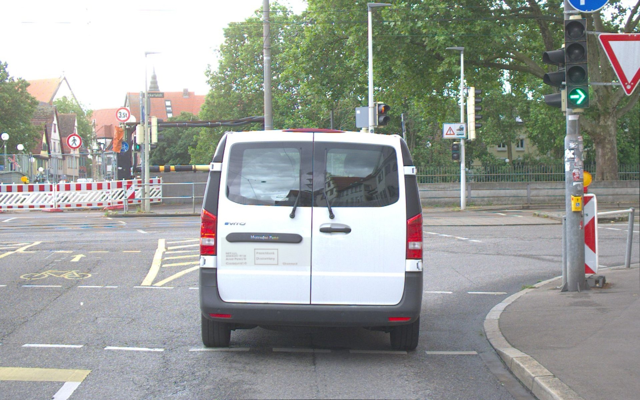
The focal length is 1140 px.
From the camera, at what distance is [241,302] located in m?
8.82

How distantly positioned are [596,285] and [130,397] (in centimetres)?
817

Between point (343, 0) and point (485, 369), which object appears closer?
point (485, 369)

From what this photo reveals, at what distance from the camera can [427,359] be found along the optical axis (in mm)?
8924

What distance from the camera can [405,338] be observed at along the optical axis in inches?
357

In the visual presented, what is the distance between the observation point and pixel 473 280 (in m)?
16.1

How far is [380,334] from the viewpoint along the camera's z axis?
9.02 metres

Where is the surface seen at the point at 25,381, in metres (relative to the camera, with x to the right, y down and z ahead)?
(-2.09, 1.32, 8.17)

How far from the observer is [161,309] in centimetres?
1230

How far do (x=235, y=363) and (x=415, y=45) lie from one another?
32791 millimetres

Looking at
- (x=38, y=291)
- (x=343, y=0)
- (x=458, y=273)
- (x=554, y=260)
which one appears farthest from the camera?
(x=343, y=0)

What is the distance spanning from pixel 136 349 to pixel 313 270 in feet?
6.28

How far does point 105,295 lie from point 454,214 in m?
19.8

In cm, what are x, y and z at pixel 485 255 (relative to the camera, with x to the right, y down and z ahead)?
(293, 104, 1999)

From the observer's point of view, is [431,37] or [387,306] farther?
[431,37]

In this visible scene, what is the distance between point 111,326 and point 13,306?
1.95 meters

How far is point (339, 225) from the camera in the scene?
875 centimetres

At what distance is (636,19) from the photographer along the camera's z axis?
48017mm

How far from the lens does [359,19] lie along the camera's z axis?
43.2 metres

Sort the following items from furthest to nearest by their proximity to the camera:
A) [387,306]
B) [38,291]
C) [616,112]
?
[616,112] → [38,291] → [387,306]

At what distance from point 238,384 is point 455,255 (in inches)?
473

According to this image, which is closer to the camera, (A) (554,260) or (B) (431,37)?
(A) (554,260)

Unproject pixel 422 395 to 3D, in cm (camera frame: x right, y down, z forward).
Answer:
(74, 140, 806)
